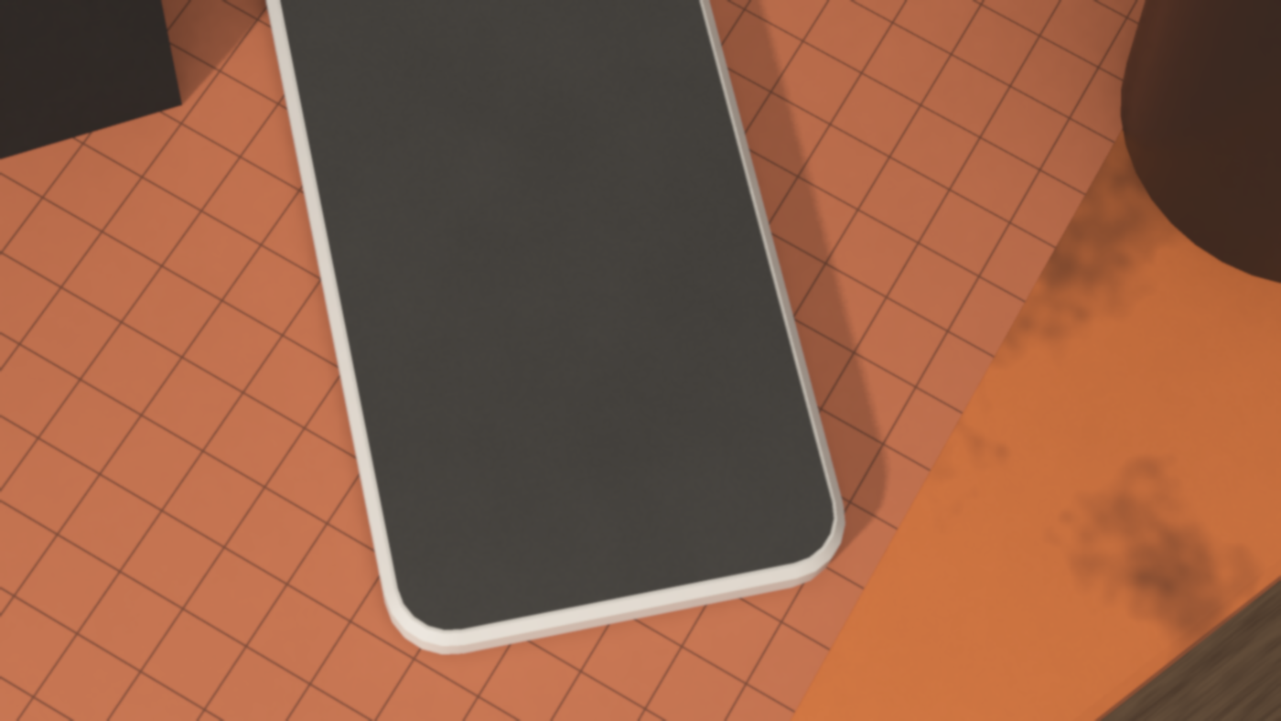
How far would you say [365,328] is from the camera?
1.289ft

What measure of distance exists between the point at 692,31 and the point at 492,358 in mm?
67

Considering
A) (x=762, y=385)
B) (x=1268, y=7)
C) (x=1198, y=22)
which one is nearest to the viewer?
(x=1268, y=7)

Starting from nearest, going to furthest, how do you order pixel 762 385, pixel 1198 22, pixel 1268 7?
pixel 1268 7, pixel 1198 22, pixel 762 385

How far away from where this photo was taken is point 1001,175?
0.42 m

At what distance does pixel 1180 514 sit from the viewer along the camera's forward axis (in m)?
0.40

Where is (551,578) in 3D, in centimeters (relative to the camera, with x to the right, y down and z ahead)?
(-1.4, 3.3, 38.1)

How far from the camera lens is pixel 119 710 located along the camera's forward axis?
1.235 feet

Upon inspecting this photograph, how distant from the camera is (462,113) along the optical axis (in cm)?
40.8

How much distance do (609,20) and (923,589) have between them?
10.7 cm

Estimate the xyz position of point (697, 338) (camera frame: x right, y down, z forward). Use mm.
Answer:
(9, -3, 397)

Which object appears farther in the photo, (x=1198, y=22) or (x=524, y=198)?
(x=524, y=198)

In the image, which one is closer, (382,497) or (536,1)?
(382,497)

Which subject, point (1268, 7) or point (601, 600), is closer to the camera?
point (1268, 7)

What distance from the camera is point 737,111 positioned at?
1.356ft

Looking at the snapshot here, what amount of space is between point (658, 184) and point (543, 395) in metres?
0.04

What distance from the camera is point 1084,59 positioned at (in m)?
0.43

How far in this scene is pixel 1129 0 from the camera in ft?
1.43

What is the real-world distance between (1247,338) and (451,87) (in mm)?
137

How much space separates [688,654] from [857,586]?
2.9 cm

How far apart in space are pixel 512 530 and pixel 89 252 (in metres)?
0.08

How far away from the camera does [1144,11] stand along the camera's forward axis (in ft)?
1.33

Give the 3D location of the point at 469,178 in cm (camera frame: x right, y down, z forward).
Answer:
(-2.7, -2.9, 40.4)
